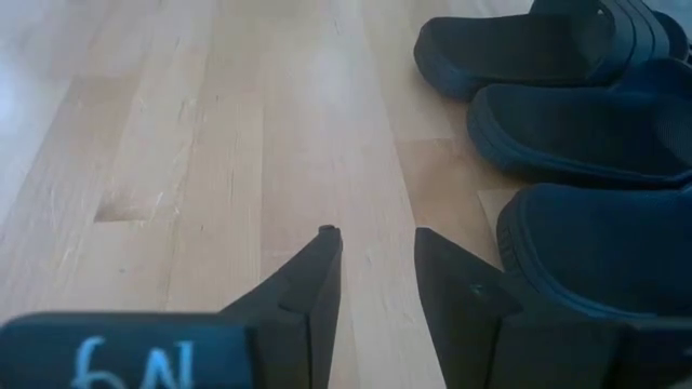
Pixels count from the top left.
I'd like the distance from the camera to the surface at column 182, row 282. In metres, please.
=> 0.190m.
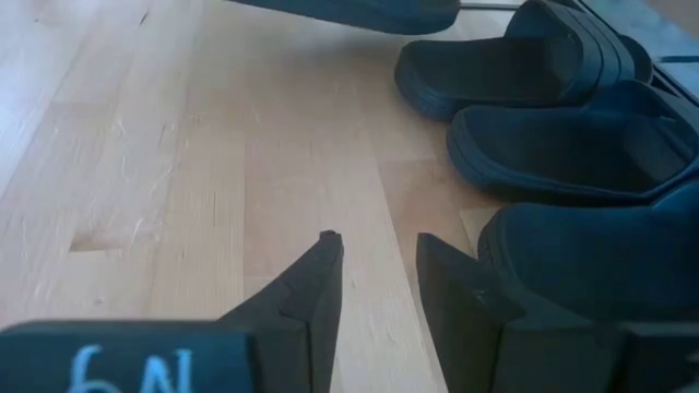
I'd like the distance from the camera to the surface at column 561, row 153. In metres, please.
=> 0.248m.
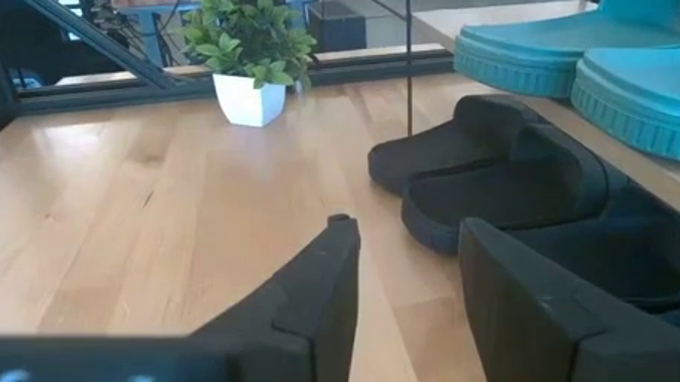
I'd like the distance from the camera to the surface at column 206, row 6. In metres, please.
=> 0.545m.
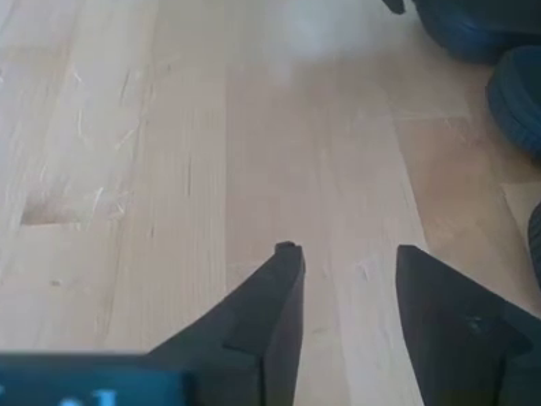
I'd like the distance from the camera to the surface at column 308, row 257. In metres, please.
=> 0.208m.
